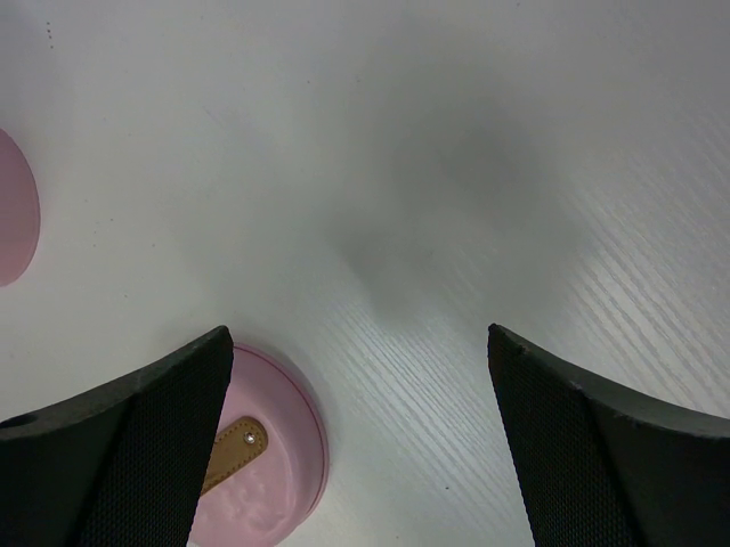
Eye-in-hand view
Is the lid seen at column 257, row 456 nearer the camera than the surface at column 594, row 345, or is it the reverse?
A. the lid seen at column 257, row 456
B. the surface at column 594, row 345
B

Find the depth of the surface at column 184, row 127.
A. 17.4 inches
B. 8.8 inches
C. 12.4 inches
B

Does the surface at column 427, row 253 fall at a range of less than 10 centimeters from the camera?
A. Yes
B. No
B

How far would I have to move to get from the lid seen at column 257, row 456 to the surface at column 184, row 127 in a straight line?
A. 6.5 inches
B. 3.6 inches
A

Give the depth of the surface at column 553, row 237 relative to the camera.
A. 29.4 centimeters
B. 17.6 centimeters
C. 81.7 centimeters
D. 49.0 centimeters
B

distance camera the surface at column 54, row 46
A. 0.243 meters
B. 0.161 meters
A

